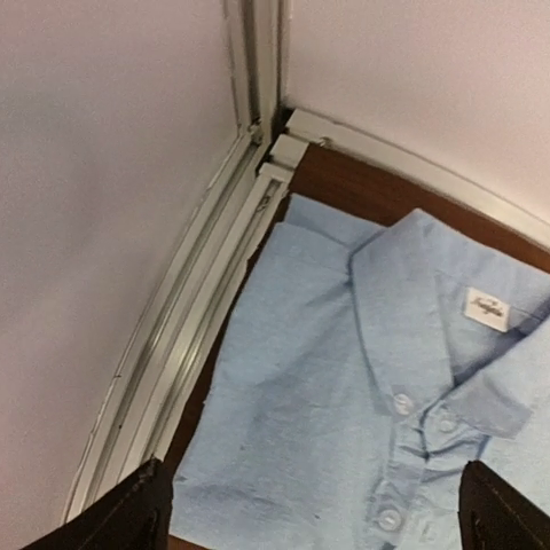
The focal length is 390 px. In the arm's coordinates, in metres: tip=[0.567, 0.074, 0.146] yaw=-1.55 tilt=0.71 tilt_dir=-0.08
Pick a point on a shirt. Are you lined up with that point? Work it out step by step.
Shirt: at (393, 401)
Spot straight below the gripper: (298, 443)
Offset right in the picture ≈ 0.050 m
Offset up in the picture ≈ 0.021 m
Picture right, in the arm's axes = (cos(yaw), sin(yaw)) = (cos(-1.55), sin(-1.55)) = (0.021, -1.000)
Picture up, in the arm's axes = (-sin(yaw), cos(yaw)) = (1.000, 0.021)
Move = offset right × picture right + offset up × picture up = 0.050 × (0.021, -1.000) + 0.021 × (1.000, 0.021) = (0.022, -0.050) m
Goal = tip + move = (0.567, 0.074) + (0.022, -0.050) = (0.589, 0.024) m
Length of the move = √(0.022² + (-0.050)²) = 0.055 m
Lined up (within 0.02 m)? 0.055 ≥ 0.02, so no
